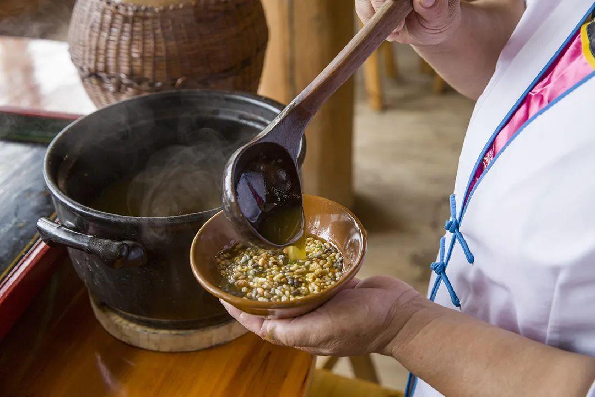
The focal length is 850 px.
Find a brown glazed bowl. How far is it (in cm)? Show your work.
Location: (316, 224)
Edge pixels: (193, 272), (366, 241)
Size in the image = sqrt((366 - 193)^2 + (272 - 241)^2) = 176 px
Physical size: about 14.5 cm
Depth = focal length * physical size / size in the image = 850 * 14.5 / 176 = 70.0 cm
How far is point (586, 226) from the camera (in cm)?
62.2
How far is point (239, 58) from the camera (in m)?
1.019
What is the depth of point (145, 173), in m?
0.908
